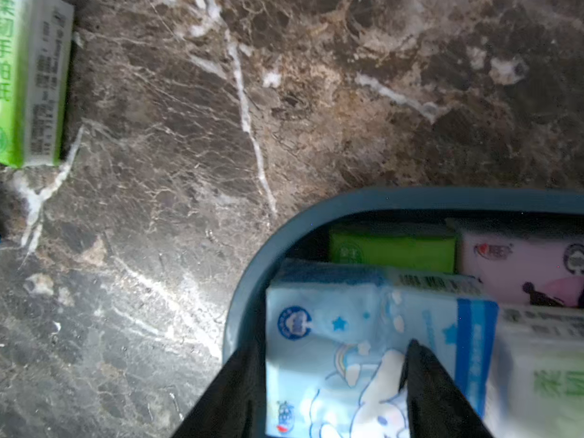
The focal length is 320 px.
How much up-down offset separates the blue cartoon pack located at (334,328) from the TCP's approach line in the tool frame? 0.5 centimeters up.
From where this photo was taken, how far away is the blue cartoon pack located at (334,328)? 9.7 centimeters.
